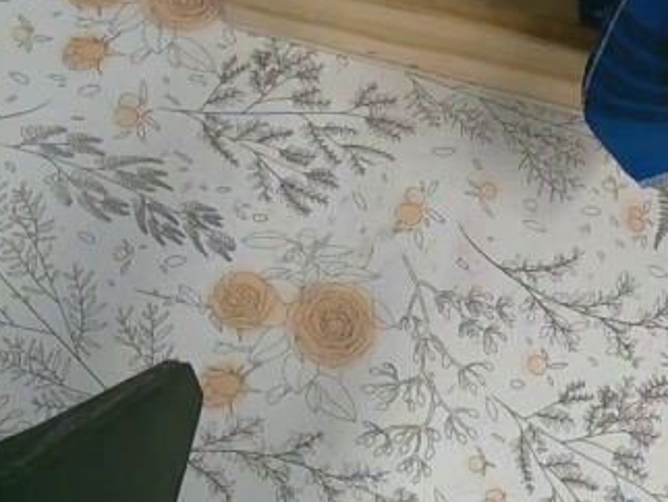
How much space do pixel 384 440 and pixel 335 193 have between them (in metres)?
0.12

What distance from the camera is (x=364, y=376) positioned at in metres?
0.36

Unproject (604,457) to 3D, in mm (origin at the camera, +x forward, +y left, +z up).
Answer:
(353, -123, -95)

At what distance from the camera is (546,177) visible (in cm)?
40.0

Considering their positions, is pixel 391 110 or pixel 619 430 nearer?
pixel 619 430

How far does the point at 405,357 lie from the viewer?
0.36m

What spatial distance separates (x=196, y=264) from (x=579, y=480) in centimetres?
19.8

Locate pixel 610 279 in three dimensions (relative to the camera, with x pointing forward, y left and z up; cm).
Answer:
(38.3, -13.6, -1.4)

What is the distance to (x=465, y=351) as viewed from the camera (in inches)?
14.42

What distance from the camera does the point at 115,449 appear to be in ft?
0.39

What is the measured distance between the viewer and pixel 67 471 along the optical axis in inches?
4.15

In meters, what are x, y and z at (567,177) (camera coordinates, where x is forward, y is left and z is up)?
(0.401, -0.119, 0.038)

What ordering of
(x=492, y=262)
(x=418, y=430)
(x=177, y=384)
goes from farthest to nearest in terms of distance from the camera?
1. (x=492, y=262)
2. (x=418, y=430)
3. (x=177, y=384)

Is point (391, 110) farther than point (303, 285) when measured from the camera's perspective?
Yes

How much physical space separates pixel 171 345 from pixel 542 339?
6.59 inches

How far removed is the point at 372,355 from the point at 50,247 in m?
0.15

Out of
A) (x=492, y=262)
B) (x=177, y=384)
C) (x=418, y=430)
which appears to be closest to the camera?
(x=177, y=384)

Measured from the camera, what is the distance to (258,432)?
13.72 inches

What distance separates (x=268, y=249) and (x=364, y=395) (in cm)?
7.9

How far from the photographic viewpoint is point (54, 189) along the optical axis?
1.246ft

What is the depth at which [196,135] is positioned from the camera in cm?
39.4

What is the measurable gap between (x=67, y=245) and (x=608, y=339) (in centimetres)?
25.0

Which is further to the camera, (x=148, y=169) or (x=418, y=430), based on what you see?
(x=148, y=169)
